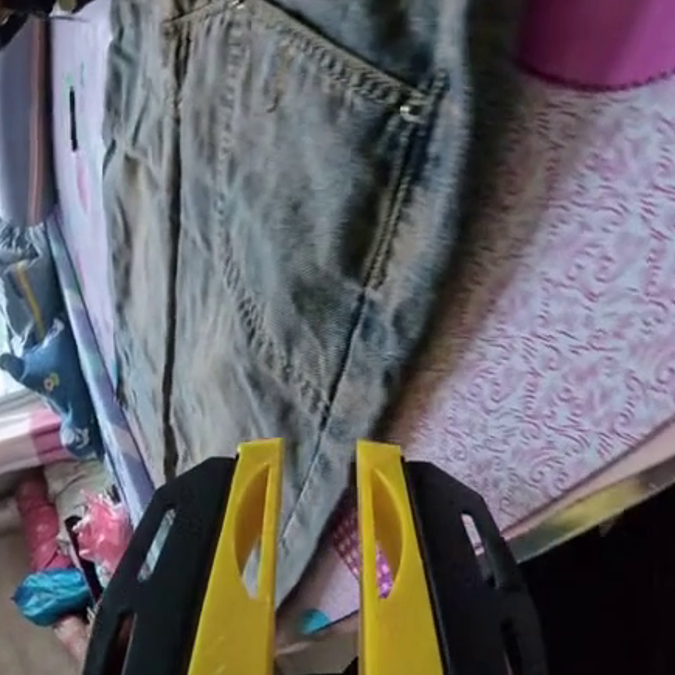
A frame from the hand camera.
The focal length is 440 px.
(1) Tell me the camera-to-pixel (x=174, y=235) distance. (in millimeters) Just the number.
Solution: 342
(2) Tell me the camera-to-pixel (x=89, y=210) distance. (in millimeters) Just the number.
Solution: 764
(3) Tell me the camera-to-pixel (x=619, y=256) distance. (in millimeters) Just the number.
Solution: 100
